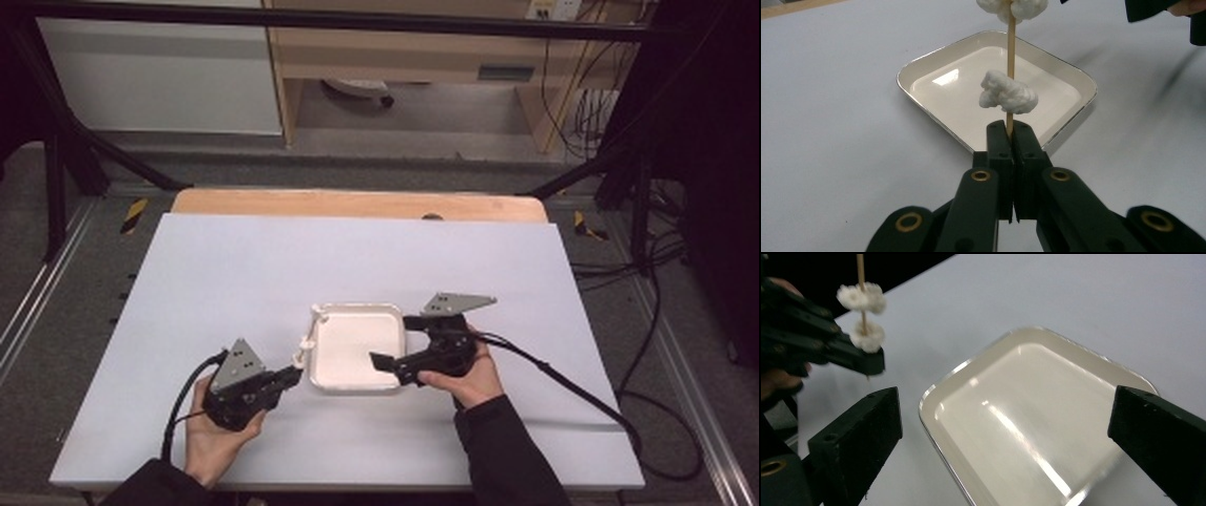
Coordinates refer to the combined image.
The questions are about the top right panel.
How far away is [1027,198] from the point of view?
0.07m

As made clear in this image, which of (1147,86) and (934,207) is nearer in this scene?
(934,207)

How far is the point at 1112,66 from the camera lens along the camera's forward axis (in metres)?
0.27

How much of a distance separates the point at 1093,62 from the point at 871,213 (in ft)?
0.92

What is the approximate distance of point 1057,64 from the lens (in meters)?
0.24

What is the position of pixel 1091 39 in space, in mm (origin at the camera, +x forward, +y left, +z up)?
(317, -150, 122)

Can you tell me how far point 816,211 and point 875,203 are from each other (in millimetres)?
36

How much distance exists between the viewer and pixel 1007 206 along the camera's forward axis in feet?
0.25

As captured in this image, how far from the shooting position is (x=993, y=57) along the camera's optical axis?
0.27 metres

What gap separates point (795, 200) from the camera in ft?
0.48

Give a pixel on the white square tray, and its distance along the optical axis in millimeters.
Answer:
[934, 67], 240 millimeters

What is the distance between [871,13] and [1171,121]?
39.2 cm

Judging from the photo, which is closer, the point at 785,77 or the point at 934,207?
the point at 934,207

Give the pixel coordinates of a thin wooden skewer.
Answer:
(1011,51)

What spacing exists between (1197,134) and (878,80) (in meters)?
0.31

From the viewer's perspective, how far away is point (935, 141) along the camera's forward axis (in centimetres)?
18.6

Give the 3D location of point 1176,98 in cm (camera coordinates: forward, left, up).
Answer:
(24.2, -20.7, 2.9)

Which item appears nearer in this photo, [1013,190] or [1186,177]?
[1013,190]

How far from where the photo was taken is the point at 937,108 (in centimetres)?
20.7
